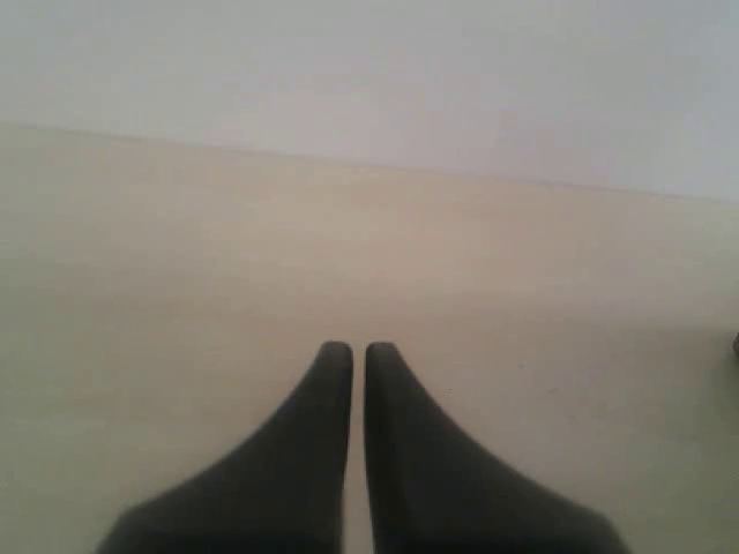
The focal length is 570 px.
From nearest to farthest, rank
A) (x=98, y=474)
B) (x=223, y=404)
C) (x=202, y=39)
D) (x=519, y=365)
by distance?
(x=98, y=474) < (x=223, y=404) < (x=519, y=365) < (x=202, y=39)

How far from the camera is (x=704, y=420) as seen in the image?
399mm

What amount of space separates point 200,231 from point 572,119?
1.450 ft

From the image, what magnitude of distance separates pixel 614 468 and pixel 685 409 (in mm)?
92

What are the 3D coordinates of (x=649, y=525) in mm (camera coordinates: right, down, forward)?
(158, 154, 321)

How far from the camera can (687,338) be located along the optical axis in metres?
0.480

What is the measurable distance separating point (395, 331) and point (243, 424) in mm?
139

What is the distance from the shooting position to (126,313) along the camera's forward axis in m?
0.408

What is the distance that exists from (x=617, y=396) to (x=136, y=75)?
22.00 inches

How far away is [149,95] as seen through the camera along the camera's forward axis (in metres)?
0.633

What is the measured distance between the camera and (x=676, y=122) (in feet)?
2.225

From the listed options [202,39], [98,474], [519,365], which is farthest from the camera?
[202,39]

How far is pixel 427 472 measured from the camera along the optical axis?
2.85 inches

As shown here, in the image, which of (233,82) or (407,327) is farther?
(233,82)

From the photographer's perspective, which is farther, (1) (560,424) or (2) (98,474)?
(1) (560,424)

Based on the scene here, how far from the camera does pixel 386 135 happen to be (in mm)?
673

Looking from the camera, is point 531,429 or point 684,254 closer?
point 531,429

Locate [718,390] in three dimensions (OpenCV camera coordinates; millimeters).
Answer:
(262, 104, 428)

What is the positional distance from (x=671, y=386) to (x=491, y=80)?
0.369m

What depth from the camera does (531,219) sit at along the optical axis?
2.070 feet

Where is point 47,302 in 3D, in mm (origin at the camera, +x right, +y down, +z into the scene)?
(-226, 36, 406)

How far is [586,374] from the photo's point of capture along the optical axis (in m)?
0.422

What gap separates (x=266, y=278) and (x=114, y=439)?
17.8 cm
